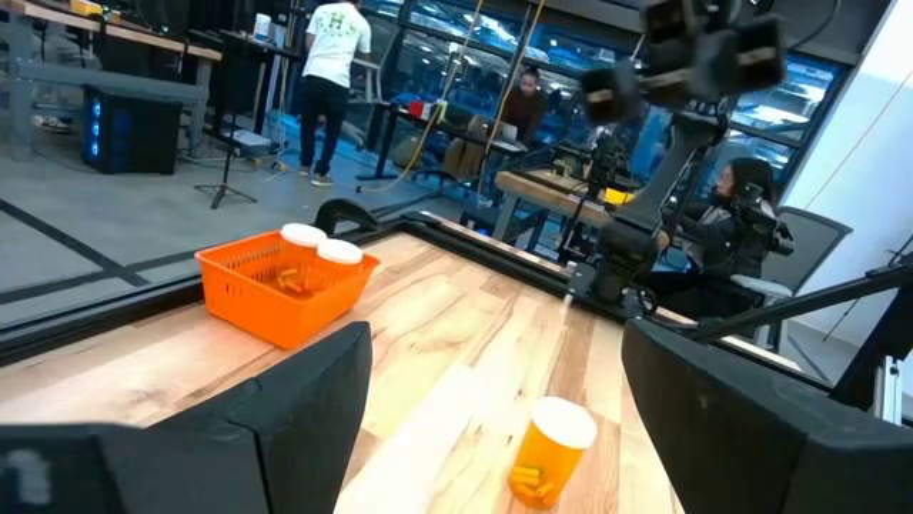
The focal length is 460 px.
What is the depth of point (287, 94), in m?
3.753
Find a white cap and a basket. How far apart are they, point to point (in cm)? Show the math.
White cap: at (303, 234), depth: about 47.4 cm
Basket: at (230, 286), depth: about 38.3 cm
Offset across the image: about 5.7 cm
Depth offset = 47.4 - 38.3 = 9.1 cm
Total distance = sqrt(offset across the image^2 + depth offset^2) = sqrt(5.7^2 + 9.1^2) = 10.7 cm
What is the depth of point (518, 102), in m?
3.327
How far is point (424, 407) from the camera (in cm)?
38.6
